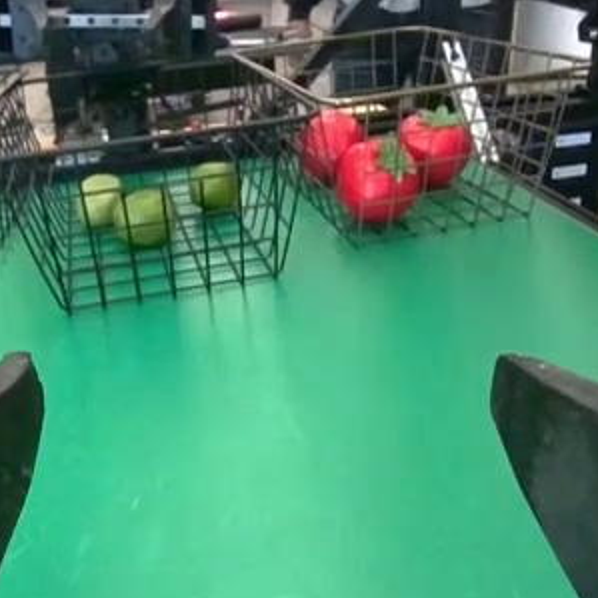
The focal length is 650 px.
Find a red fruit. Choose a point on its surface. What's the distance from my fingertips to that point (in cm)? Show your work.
Where the fingertips would meet: pixel (273, 381), depth ≈ 11.0 cm
Red fruit: pixel (379, 181), depth ≈ 53.4 cm
Forward = object depth - fingertip depth = 53.4 - 11.0 = 42.4 cm
Right of the fingertips ≈ 12.6 cm
Down from the fingertips ≈ -9.1 cm
Total distance = √(forward² + right² + down²) = √(42.4² + 12.6² + (-9.1)²) = 45.2 cm
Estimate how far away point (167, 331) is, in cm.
42.7
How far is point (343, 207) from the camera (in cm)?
58.5
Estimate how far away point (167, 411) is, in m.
0.35
